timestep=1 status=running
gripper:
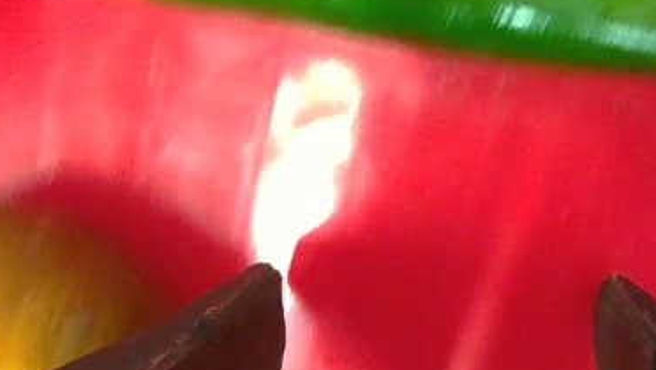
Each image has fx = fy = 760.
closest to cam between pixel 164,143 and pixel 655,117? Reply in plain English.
Of pixel 164,143 and pixel 655,117, nearest the camera position is pixel 655,117.
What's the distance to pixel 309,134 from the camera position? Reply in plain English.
In this image, the depth of pixel 309,134 is roughly 153 mm.
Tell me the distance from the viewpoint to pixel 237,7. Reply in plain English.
Pixel 237,7 appears at a camera distance of 132 mm.
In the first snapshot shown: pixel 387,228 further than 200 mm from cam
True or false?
false
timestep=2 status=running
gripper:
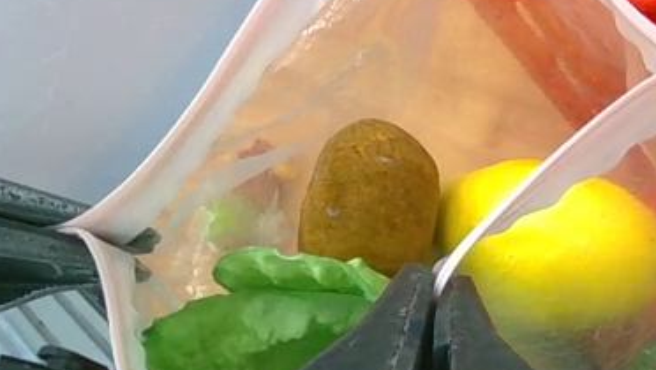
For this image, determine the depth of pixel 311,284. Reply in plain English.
The range from the camera to pixel 311,284 is 181 mm.
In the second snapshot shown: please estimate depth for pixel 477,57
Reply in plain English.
The camera sees pixel 477,57 at a depth of 229 mm.
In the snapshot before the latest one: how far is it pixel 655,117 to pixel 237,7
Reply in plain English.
The distance separating pixel 655,117 and pixel 237,7 is roughly 77 mm.
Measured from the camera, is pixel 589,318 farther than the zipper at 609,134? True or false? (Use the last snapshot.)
true
